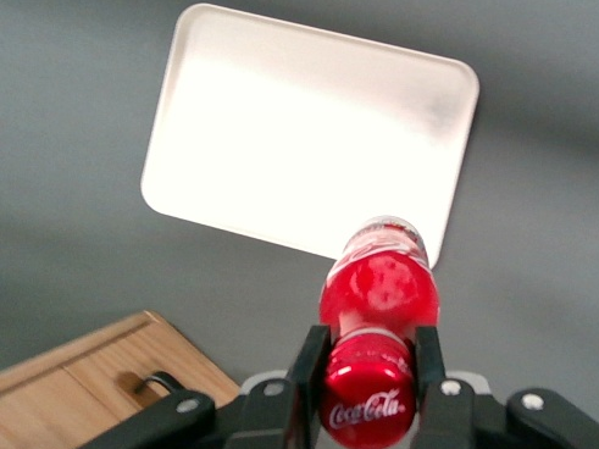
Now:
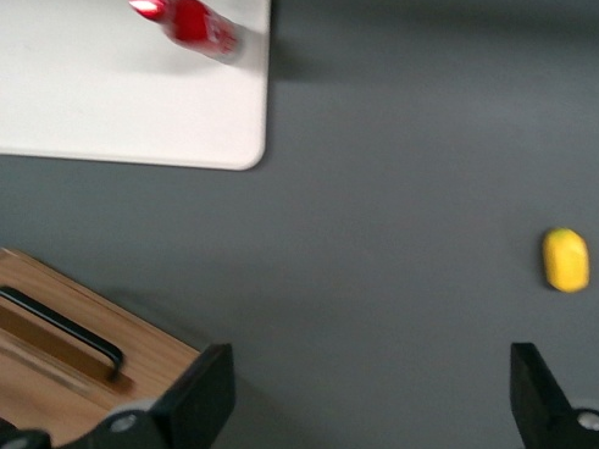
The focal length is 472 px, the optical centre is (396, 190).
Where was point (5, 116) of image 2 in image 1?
[178, 176]
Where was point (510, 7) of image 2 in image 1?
out of view
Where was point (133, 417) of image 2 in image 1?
on the gripper
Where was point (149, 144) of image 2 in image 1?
[316, 232]
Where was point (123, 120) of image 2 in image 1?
[295, 202]
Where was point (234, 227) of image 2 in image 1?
hidden
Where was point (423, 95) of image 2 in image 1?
out of view
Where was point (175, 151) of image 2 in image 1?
[341, 245]
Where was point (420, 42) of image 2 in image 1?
out of view
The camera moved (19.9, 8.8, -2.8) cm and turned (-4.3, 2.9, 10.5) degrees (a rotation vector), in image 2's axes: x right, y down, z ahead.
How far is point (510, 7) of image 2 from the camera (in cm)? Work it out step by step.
Match in image 1: out of view, so can't triangulate
Depth by eye ≈ 58.8 cm
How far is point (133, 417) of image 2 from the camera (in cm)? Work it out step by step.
Match in image 1: it moves with the camera, so can't triangulate
Depth by eye ≈ 9.8 cm
